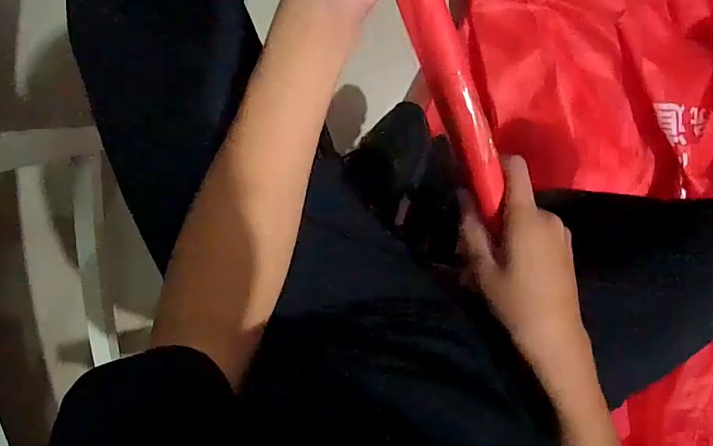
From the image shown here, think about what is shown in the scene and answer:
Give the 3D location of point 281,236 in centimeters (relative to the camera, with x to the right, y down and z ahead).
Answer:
(-4.9, 0.9, 31.0)

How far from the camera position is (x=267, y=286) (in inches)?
12.41

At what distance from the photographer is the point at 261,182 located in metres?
0.29

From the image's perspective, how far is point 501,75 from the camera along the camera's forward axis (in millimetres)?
813

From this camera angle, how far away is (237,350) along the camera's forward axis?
1.018 ft

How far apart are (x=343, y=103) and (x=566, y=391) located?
0.68m

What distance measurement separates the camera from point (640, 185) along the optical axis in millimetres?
924

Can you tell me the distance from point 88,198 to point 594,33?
0.98 m

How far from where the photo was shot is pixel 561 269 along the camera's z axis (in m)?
0.30

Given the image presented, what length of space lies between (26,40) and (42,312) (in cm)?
62.2

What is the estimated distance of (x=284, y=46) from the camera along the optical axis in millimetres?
266

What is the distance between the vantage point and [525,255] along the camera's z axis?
11.70 inches

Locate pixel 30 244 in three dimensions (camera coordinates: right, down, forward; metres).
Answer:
(-0.738, 0.048, 0.899)

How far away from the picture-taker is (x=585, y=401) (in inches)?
11.96

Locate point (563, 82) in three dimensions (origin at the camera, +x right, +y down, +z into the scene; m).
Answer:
(0.392, -0.267, 0.820)
